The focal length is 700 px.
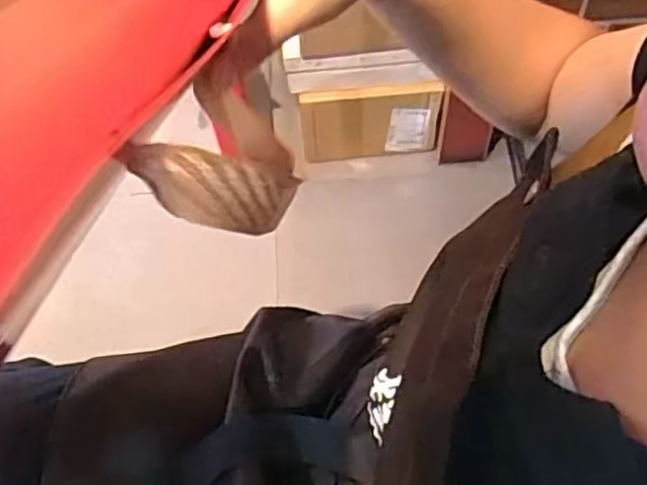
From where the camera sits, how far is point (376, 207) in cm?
137.6

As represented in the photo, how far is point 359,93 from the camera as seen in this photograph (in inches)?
51.52

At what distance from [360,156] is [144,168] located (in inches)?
50.49

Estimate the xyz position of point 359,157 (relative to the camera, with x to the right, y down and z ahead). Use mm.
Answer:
(74, -175, 1438)

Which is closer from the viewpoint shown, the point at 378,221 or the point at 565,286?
the point at 565,286

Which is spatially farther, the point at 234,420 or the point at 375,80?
the point at 375,80

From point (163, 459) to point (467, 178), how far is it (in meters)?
1.017

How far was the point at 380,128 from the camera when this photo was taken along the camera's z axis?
1.390m

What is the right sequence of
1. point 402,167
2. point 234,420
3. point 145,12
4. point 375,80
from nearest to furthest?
point 145,12 < point 234,420 < point 375,80 < point 402,167

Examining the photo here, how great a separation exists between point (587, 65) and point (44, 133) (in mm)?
372

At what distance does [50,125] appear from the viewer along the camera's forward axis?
0.554 ft

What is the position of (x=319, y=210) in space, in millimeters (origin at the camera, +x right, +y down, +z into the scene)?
(-9, -62, 1357)

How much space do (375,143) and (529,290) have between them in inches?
46.23

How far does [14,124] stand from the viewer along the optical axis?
0.528 feet

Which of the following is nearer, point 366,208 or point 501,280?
point 501,280

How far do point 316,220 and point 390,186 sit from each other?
0.169 m

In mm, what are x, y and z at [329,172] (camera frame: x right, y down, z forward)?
(13, -144, 1424)

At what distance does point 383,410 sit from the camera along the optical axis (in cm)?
40.4

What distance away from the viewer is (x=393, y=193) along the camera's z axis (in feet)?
4.551

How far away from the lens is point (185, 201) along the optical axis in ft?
0.591

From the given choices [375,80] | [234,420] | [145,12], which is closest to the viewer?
[145,12]

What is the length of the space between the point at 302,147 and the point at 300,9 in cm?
102.8

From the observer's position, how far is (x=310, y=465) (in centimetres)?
49.3
